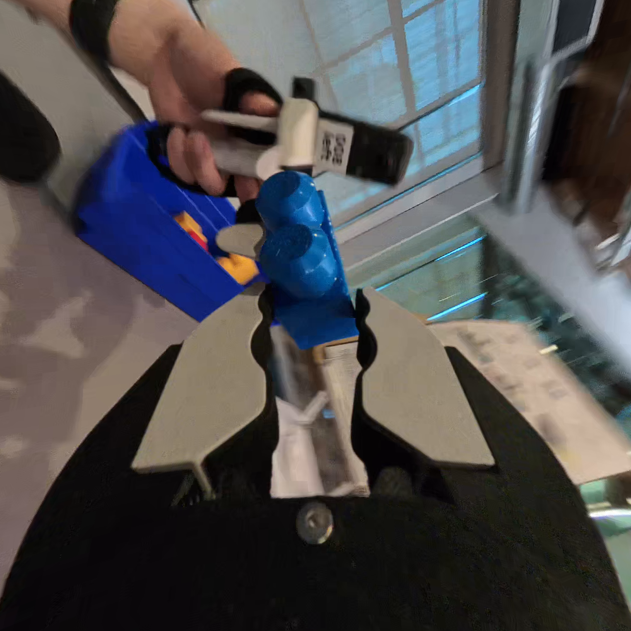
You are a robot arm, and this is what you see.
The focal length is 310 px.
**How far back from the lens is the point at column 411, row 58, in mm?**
2564

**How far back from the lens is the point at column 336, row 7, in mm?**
2193

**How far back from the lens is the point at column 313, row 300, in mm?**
126

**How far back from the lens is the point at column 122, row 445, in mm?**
67

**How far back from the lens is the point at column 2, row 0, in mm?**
386

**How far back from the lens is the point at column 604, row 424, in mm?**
505

